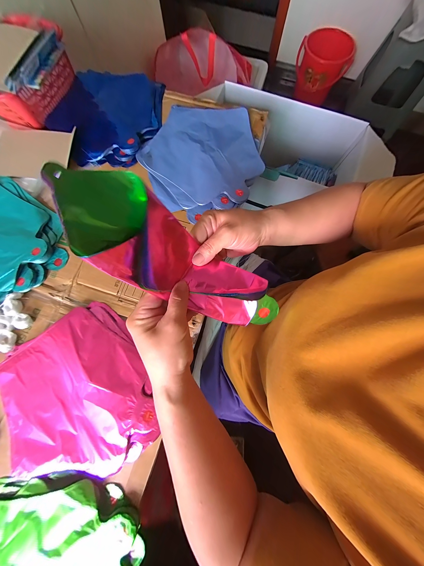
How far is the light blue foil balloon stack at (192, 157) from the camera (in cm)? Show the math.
Edge pixels: (138, 162), (263, 162)
Physical size ≈ 25.6 cm
Size in the image = 263 - 138 = 125 px
Focal length ≈ 180 px
Distance = focal length * physical size / size in the image = 180 * 25.6 / 125 = 36.9 cm
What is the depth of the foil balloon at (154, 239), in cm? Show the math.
Edge pixels: (45, 163), (247, 325)
Physical size ≈ 28.3 cm
Size in the image = sqrt((247 - 45)^2 + (325 - 163)^2) = 259 px
Distance = focal length * physical size / size in the image = 180 * 28.3 / 259 = 19.7 cm
